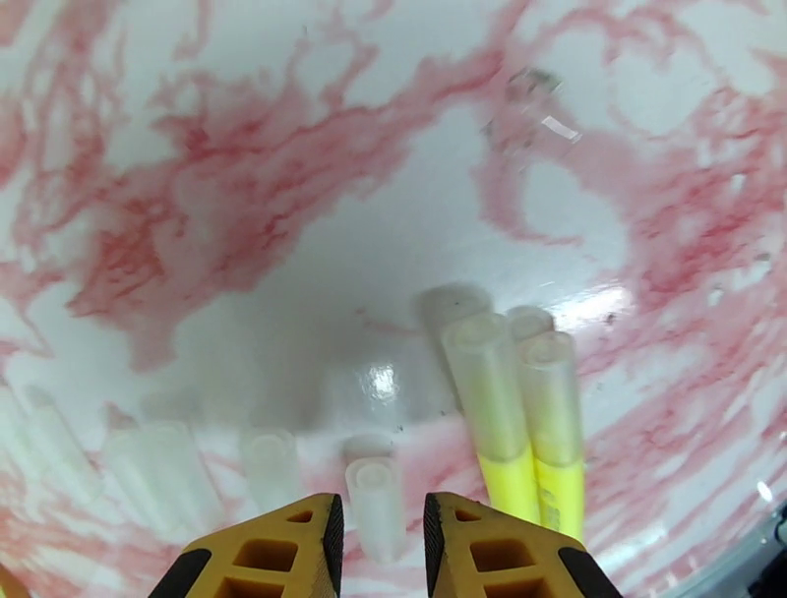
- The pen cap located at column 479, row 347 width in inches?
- 0.6 inches
